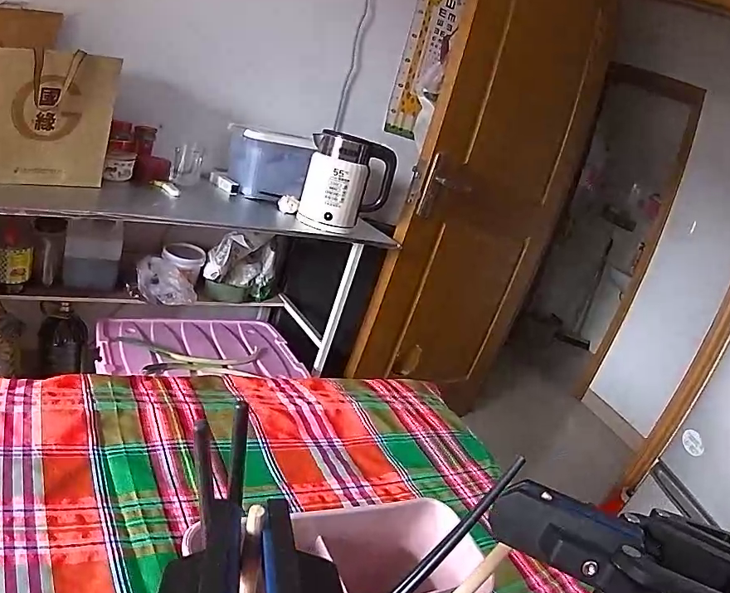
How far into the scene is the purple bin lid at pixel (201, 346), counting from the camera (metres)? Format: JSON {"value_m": 1.317}
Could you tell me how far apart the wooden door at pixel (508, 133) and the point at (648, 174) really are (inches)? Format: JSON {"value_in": 93.6}
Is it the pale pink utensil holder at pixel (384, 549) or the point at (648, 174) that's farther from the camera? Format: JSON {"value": "point at (648, 174)"}
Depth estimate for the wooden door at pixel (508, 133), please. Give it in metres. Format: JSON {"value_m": 1.466}
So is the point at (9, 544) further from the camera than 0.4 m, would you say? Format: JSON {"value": false}
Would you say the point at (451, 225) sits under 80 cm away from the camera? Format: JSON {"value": false}
